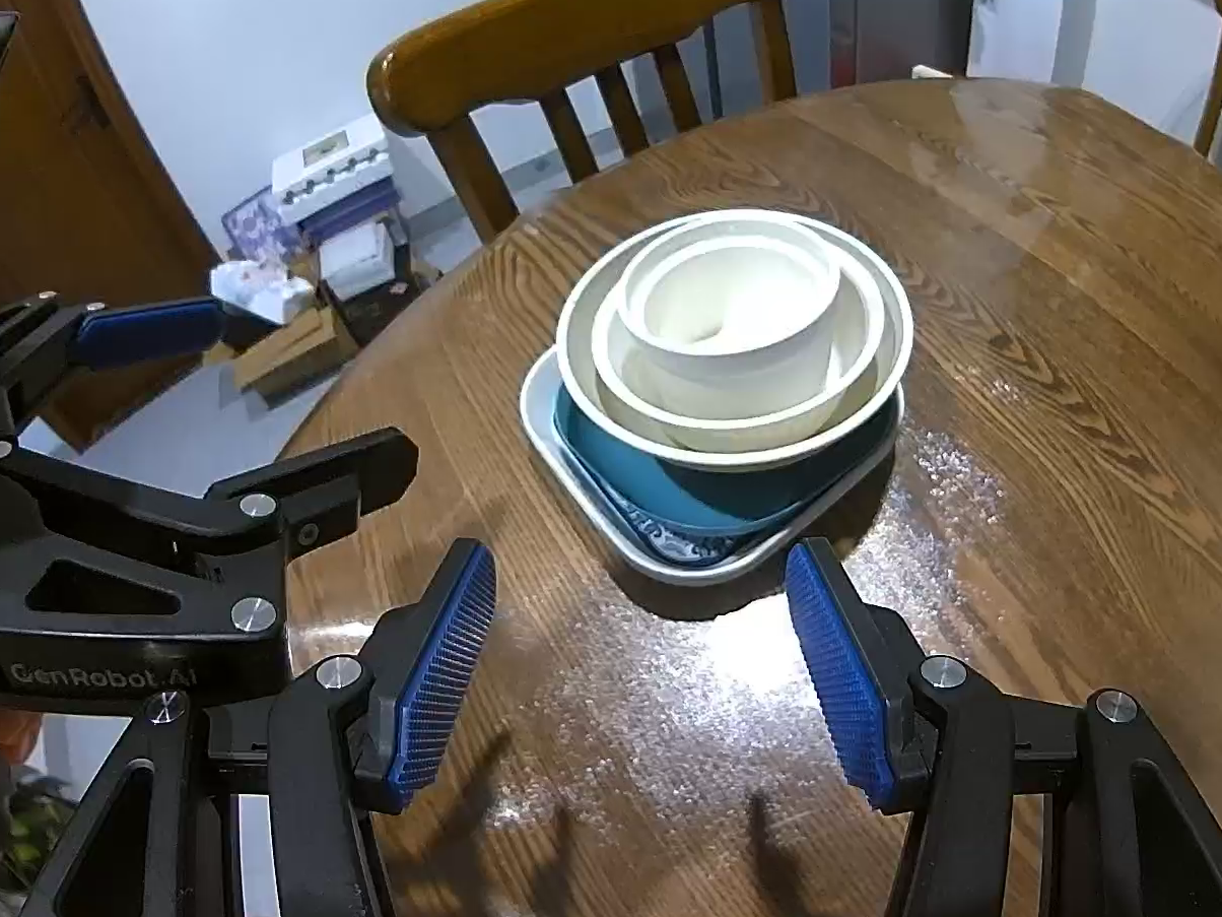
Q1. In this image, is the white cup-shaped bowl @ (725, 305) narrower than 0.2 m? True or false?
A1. True.

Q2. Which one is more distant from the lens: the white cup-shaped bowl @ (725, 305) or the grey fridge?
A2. grey fridge

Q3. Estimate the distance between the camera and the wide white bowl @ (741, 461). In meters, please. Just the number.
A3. 0.200

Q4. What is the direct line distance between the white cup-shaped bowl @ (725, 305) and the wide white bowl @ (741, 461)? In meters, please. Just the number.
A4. 0.086

